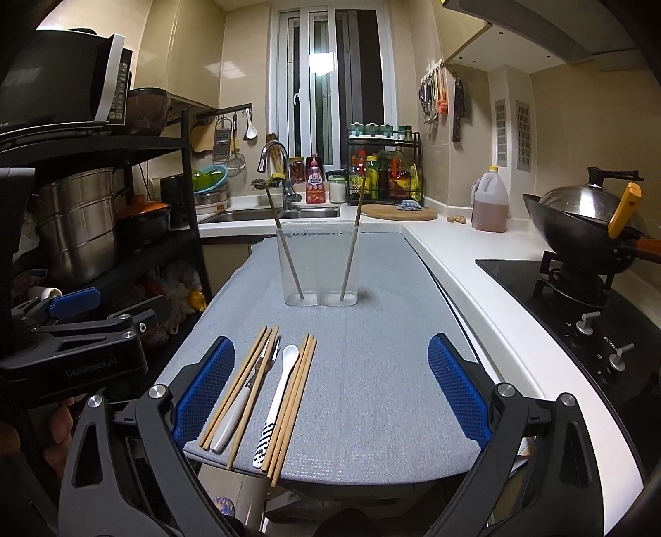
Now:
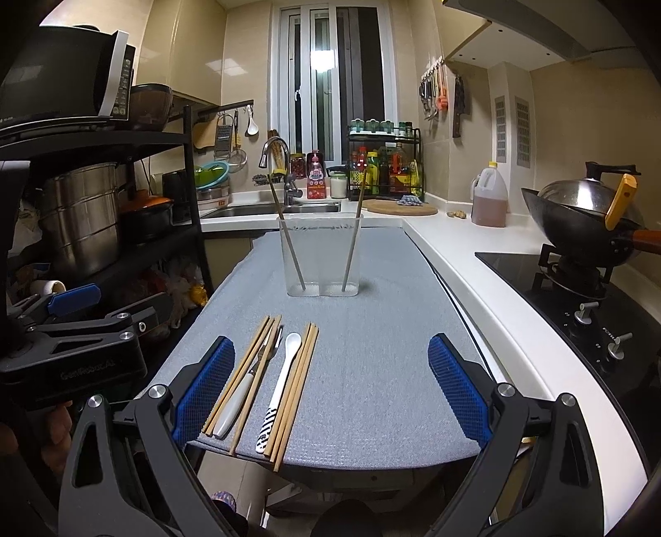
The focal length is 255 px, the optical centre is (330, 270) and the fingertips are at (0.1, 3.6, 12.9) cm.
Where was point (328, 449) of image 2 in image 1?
[325, 464]
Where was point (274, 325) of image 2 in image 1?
[271, 336]
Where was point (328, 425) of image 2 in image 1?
[325, 440]
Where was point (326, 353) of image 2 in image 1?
[324, 365]
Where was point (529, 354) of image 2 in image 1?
[530, 366]
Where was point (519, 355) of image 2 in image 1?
[519, 368]
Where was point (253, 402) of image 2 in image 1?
[251, 416]
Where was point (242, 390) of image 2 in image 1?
[239, 405]
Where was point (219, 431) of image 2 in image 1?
[216, 446]
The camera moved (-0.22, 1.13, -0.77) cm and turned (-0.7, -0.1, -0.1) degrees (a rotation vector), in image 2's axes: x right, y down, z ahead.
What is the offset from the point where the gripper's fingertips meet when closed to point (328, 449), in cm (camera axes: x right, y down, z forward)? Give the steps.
Match in image 1: (325, 464)
Lens distortion: too large to triangulate
Depth by eye ~ 20.5 cm
Right of the camera ~ -0.2 cm
Down from the camera ~ 17.5 cm
Offset = (right, down, depth) - fingertips = (-0.2, 17.5, 20.5) - (0.1, 3.6, 12.9) = (-0.3, 13.9, 7.6) cm
Is that point where the fingertips would close? no
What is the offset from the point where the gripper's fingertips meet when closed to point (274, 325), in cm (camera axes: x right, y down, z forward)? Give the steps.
Match in image 1: (271, 336)
Lens distortion: small
Corrected for the turn = (271, 336) rotated by (0.7, 0.1, 0.1) degrees = (272, 333)
Disparity in y = 333 - 325 = 8 px, too small to triangulate
Depth by eye ~ 37.3 cm
Right of the camera ~ -8.5 cm
Down from the camera ~ 8.3 cm
Offset = (right, down, depth) - fingertips = (-8.5, 8.3, 37.3) - (0.1, 3.6, 12.9) = (-8.6, 4.7, 24.4) cm
Is that point where the fingertips would close? no
